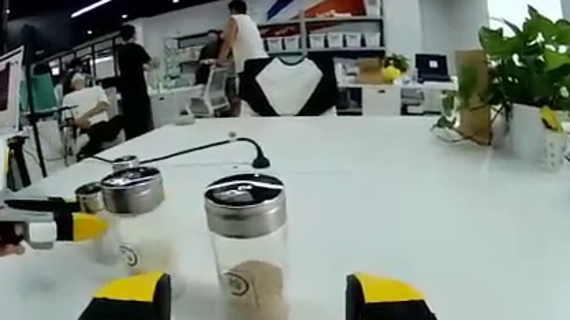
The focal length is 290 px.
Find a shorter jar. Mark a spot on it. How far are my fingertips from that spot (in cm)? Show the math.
Where the fingertips would meet: pixel (282, 266), depth: about 12.8 cm
Shorter jar: pixel (243, 203), depth: about 16.7 cm
Ahead = object depth - fingertip depth = 16.7 - 12.8 = 3.9 cm
Right of the fingertips: about -2.0 cm
Down from the fingertips: about -2.3 cm
Straight-line distance = sqrt(ahead^2 + right^2 + down^2) = sqrt(3.9^2 + (-2.0)^2 + (-2.3)^2) = 4.9 cm
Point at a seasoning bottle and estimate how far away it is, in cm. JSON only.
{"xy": [134, 189], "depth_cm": 20.3}
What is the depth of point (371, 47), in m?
4.313
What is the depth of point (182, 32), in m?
5.297
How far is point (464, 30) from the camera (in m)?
3.390
